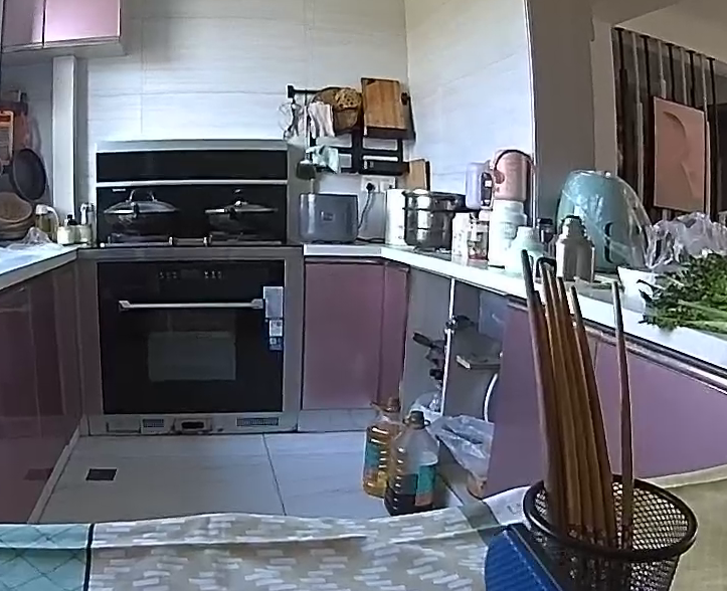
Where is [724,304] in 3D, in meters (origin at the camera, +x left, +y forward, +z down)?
(-0.603, 0.900, -0.002)

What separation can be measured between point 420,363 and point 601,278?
0.829 metres

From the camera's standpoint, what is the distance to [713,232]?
121.2 centimetres

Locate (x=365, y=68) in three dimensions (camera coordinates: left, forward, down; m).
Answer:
(-0.047, 3.008, -1.146)

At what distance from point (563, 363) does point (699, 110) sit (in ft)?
13.726

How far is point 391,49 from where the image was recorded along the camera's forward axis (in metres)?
3.033

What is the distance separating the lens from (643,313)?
102.4 cm

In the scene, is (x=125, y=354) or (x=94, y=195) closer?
(x=125, y=354)

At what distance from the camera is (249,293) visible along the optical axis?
8.044 ft

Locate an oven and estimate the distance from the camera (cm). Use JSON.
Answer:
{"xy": [192, 335], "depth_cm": 241.9}

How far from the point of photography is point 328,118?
9.574 feet

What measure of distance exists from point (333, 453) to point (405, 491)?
0.562 metres

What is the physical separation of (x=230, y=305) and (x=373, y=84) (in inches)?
53.61

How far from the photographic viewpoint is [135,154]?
2649 millimetres

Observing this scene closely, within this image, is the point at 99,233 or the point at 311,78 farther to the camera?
the point at 311,78

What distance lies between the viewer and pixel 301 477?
7.052 feet

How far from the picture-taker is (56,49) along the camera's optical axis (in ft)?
7.998
